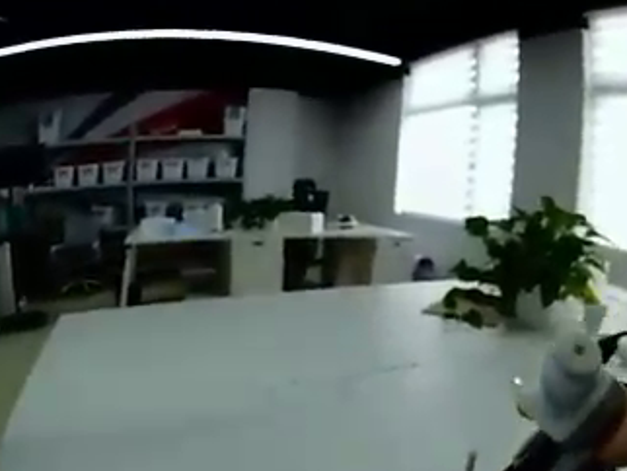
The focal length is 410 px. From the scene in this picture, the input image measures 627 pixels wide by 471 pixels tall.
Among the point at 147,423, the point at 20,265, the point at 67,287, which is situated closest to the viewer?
the point at 147,423

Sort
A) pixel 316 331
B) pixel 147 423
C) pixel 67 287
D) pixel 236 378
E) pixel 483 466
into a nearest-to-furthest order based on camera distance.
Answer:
1. pixel 483 466
2. pixel 147 423
3. pixel 236 378
4. pixel 316 331
5. pixel 67 287

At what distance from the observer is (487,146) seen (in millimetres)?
3401

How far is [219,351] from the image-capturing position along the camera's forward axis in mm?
778

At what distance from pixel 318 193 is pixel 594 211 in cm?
252.3

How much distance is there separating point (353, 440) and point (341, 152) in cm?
563.6

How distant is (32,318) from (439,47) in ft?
15.86

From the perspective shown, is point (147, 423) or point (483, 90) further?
point (483, 90)

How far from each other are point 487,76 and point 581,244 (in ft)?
9.94

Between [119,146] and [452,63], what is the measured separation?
4107 mm

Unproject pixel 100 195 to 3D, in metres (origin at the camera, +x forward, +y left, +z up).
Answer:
(4.849, 2.749, 0.646)

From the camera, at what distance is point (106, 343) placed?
80.3 cm

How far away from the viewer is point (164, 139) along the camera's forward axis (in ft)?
16.82

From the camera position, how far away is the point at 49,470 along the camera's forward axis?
1.216 feet

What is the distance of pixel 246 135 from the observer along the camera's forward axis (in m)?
5.53

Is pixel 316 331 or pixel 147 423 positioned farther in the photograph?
pixel 316 331

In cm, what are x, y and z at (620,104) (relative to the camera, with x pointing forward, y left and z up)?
(210.8, -195.3, 102.2)

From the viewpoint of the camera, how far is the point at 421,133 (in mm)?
4309

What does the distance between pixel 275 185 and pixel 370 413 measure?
5205 mm

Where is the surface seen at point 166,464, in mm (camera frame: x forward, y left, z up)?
(414, 185, -259)

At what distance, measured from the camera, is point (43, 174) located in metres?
3.31

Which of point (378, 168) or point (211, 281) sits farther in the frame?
point (378, 168)

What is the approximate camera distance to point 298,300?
118.5 centimetres
